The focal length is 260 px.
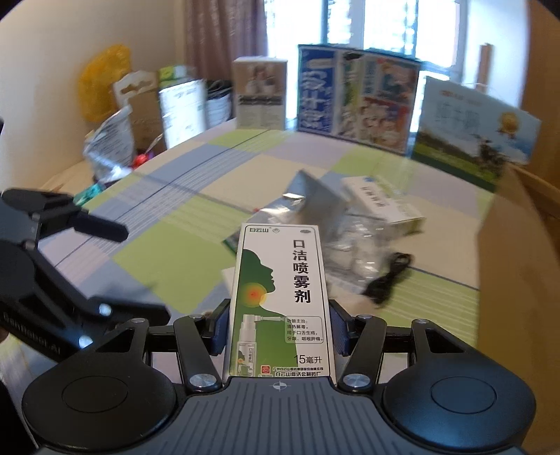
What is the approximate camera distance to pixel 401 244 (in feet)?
1.008

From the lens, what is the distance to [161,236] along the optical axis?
317 mm

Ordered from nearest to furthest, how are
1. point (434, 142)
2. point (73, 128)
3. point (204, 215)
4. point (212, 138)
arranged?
1. point (204, 215)
2. point (434, 142)
3. point (212, 138)
4. point (73, 128)

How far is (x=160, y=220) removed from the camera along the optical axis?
342mm

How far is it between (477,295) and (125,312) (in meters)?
0.340

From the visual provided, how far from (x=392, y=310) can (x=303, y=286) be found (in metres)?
0.146

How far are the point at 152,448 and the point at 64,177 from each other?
5.716ft

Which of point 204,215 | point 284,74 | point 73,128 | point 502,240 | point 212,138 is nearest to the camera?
point 502,240

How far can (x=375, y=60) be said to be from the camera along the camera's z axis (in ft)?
1.363

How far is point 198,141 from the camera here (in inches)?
22.42

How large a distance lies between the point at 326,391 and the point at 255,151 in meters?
0.520

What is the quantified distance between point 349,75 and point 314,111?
0.419 ft

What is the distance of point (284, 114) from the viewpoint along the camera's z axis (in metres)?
0.591

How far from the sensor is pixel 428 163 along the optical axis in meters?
0.489

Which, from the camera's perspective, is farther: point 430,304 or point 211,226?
point 211,226

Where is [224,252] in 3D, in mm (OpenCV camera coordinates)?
(-62, 13, 295)

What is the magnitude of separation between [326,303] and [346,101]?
1.719ft

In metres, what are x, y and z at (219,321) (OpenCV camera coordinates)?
(-0.025, 0.034, 0.106)

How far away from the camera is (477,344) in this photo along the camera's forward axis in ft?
0.612

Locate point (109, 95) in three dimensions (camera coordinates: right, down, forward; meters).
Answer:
(-0.962, -0.830, 1.079)

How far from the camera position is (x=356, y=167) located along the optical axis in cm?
46.6

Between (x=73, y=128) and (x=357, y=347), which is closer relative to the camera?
(x=357, y=347)

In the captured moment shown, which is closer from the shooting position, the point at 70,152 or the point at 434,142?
the point at 434,142
